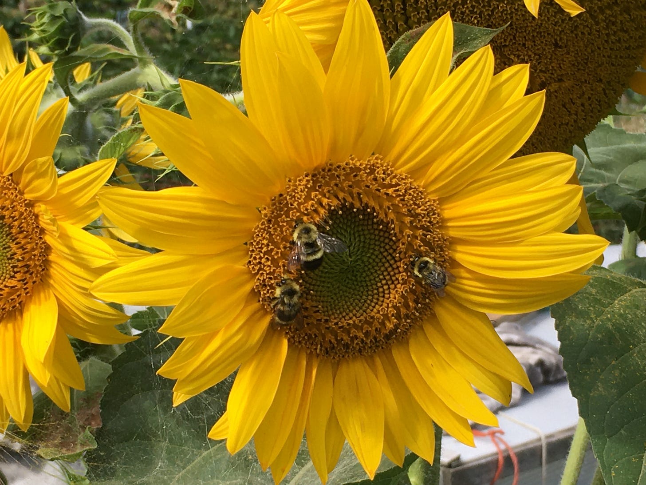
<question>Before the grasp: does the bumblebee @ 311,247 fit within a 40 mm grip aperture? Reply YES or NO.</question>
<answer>YES.</answer>
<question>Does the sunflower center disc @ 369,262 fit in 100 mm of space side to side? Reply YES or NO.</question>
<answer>YES.</answer>
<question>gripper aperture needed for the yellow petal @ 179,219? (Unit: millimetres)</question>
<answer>17 mm.</answer>
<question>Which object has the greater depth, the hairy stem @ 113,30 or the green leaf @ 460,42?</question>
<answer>The hairy stem.</answer>
